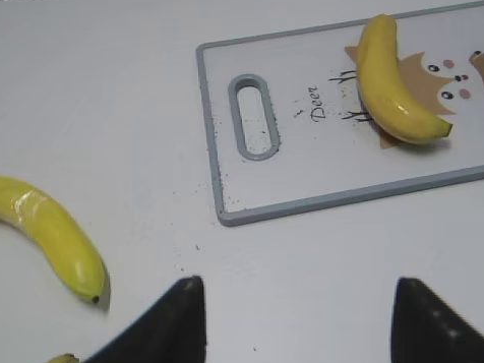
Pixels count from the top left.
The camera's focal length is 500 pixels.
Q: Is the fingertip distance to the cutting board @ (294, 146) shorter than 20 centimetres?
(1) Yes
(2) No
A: 2
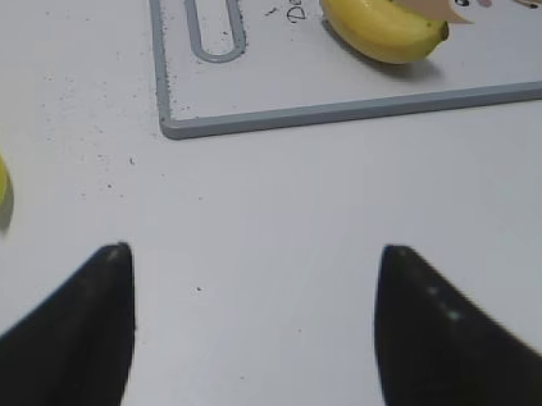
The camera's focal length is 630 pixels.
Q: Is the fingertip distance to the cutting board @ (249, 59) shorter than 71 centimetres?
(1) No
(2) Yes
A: 2
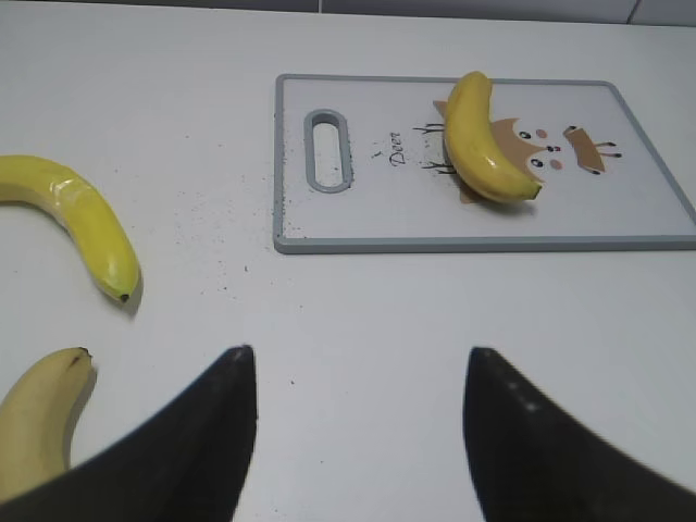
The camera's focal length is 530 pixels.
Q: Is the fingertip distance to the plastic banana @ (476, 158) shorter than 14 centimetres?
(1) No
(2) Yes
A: 1
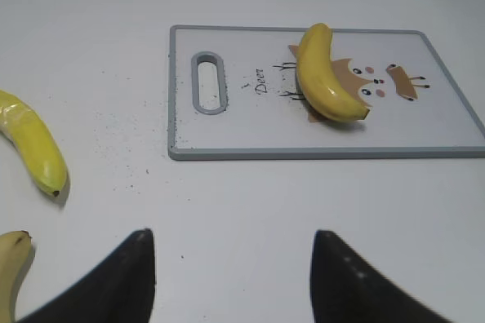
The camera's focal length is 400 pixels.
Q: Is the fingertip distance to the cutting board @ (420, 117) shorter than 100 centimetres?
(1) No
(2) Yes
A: 2
